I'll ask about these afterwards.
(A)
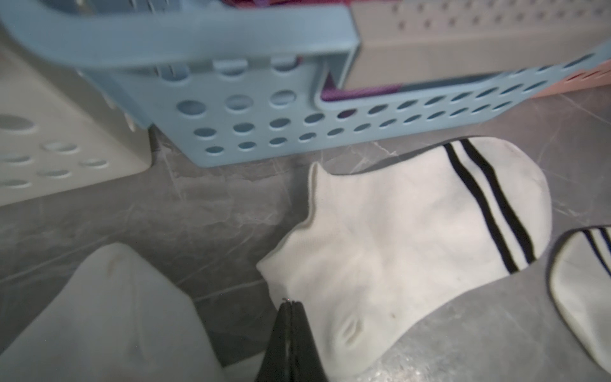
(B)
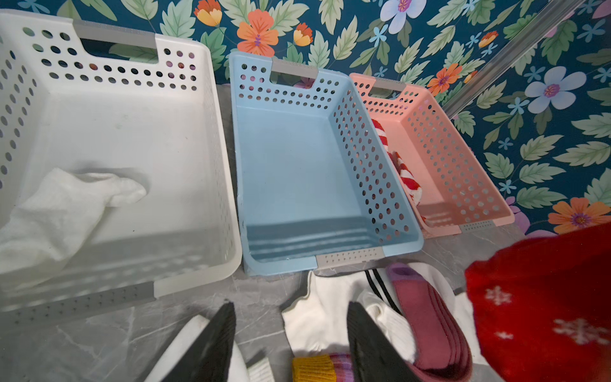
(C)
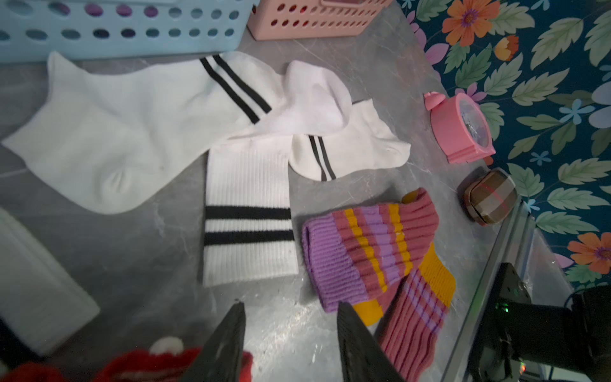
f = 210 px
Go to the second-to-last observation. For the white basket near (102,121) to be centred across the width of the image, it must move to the right.
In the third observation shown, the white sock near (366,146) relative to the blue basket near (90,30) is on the right.
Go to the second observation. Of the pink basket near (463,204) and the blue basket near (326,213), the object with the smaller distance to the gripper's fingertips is the blue basket.
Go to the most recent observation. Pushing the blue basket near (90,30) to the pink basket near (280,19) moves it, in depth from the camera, farther
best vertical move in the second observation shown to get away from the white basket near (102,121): down
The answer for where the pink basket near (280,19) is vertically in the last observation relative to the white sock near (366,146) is up.
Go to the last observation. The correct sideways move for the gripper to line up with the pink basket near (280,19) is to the left.
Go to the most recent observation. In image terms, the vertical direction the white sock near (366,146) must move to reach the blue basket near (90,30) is up.
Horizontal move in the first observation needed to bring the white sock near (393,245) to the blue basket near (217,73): left.
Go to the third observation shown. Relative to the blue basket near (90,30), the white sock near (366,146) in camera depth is farther.
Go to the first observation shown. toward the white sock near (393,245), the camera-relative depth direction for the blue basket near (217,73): farther
